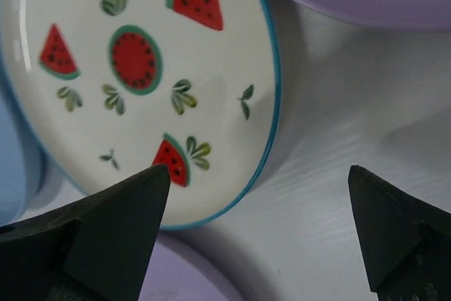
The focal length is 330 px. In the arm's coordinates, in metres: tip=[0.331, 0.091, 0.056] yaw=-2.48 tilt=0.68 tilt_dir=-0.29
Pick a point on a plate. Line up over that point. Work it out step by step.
Plate: at (137, 41)
Spot straight below the gripper: (290, 145)
Offset right in the picture ≈ -0.099 m
Offset up in the picture ≈ 0.053 m
Picture right, in the arm's axes = (cos(yaw), sin(yaw)) = (cos(-2.48), sin(-2.48)) = (-0.789, -0.614)
Picture up, in the arm's axes = (-sin(yaw), cos(yaw)) = (0.614, -0.789)
Move = offset right · picture right + offset up · picture up = -0.099 · (-0.789, -0.614) + 0.053 · (0.614, -0.789) = (0.111, 0.019) m
Target = tip + move = (0.331, 0.091) + (0.111, 0.019) = (0.442, 0.110) m
Length of the move = √(0.111² + 0.019²) = 0.113 m
Lined up before moving (within 0.02 m)? 0.113 ≥ 0.02, so no
